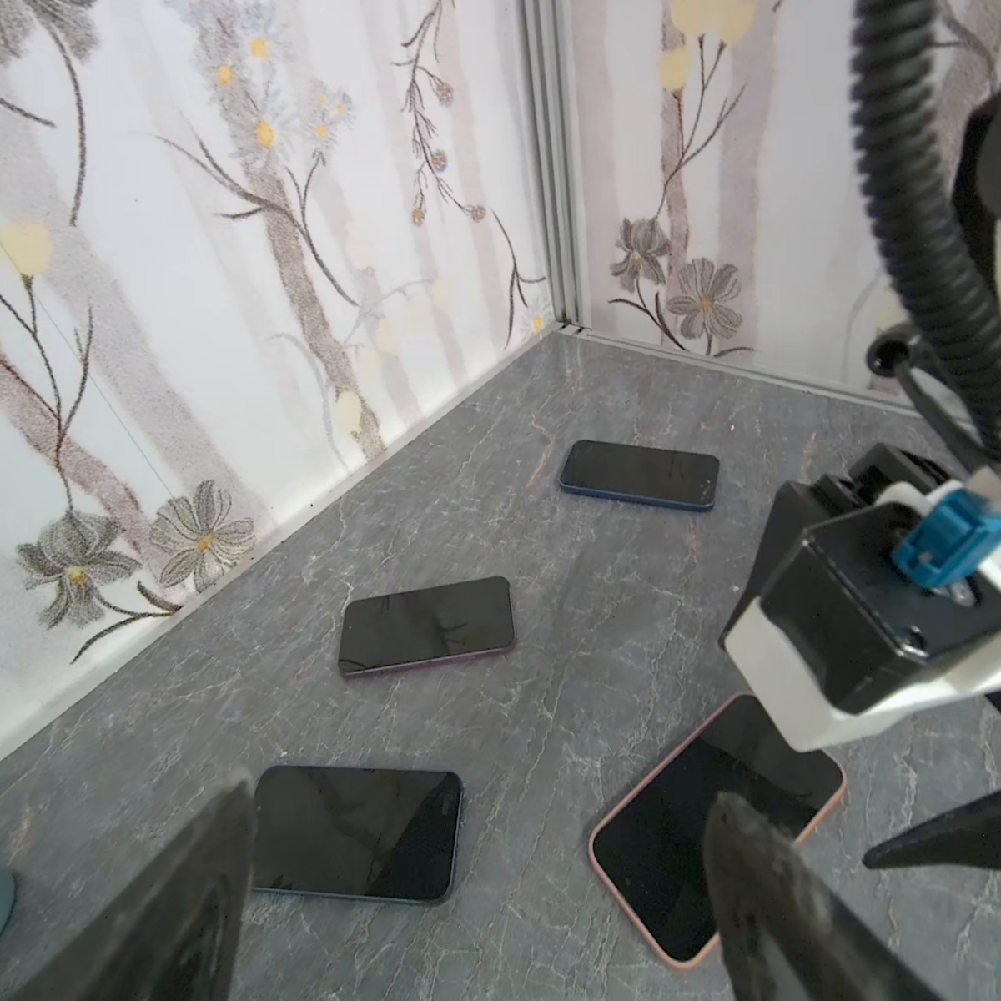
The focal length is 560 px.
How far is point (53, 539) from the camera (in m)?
0.483
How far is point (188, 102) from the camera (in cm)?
46.3
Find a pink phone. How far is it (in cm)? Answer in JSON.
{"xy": [736, 756], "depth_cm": 34.9}
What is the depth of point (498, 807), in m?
0.361
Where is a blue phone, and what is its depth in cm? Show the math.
Pixel: (613, 470)
Edge pixels: (564, 464), (716, 484)
Size in the image = sqrt((716 - 564)**2 + (484 - 464)**2) = 153 px
True size ~ 14.5 cm
Depth = focal length * true size / size in the image = 560 * 14.5 / 153 = 53.1 cm
